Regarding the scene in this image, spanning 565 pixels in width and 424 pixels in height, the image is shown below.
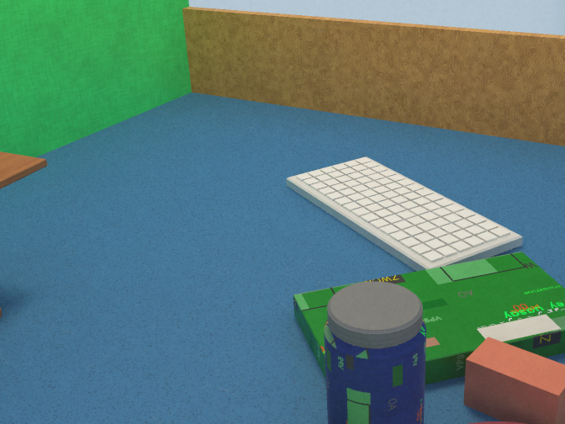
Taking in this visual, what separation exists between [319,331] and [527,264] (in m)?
0.232

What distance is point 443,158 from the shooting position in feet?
3.517

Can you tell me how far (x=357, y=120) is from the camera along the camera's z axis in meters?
1.244

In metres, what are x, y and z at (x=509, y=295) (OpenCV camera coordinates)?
(0.210, 0.077, 0.690)

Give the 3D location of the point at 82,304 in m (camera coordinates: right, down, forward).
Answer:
(-0.201, 0.093, 0.773)

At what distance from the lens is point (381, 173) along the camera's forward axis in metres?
0.991

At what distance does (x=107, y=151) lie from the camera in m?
1.177

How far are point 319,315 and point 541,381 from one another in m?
0.208

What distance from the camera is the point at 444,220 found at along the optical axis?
85.5 cm

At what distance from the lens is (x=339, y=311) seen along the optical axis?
517mm

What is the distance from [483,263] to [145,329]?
0.337 metres

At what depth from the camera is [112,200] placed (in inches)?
39.53

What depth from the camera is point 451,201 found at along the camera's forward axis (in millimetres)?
908

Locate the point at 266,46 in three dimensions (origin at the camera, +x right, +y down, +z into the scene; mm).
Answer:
(-28, -286, 1311)

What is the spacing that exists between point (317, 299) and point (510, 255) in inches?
8.24

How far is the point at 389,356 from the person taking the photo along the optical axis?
0.499 metres

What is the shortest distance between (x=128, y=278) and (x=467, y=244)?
0.364 m
